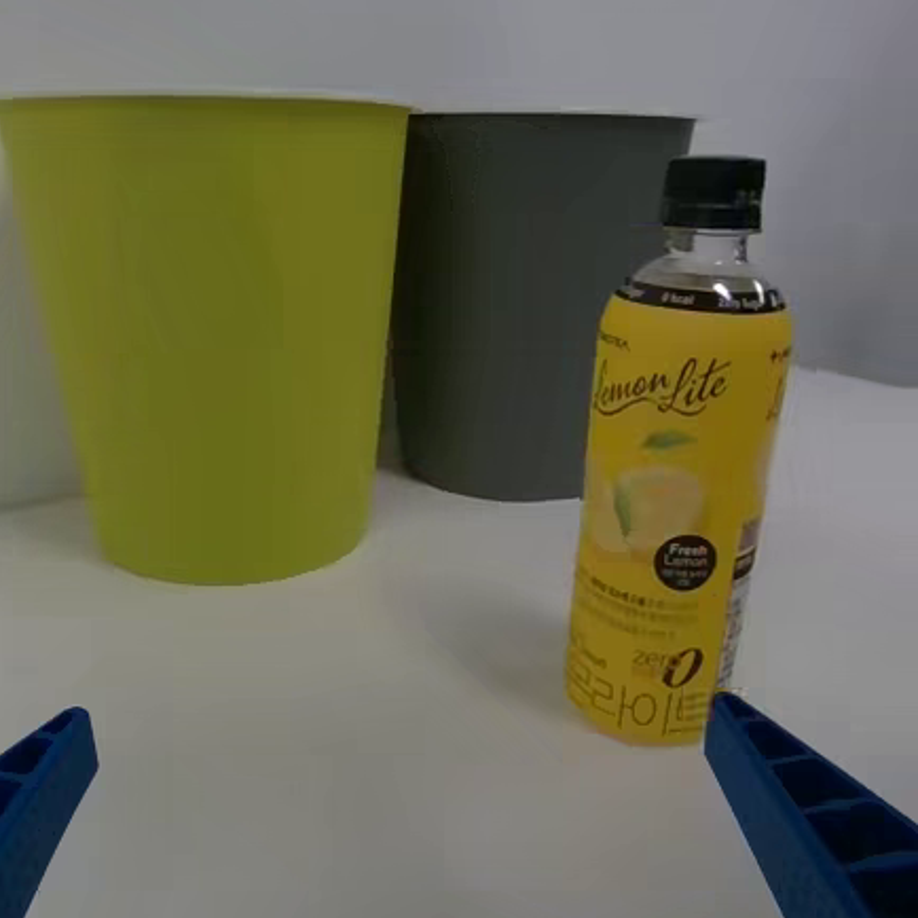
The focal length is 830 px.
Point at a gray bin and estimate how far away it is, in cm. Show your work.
Pixel: (506, 261)
Edges: (518, 499), (551, 115)
Apparent span = √((551 - 518)² + (499 - 115)²) = 385 px
Actual span ≈ 22.6 cm
Distance from the camera = focal length · actual span / apparent span = 830 · 22.6 / 385 = 48.7 cm
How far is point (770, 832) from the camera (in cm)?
12.0
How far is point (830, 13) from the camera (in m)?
0.785
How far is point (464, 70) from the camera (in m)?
0.588
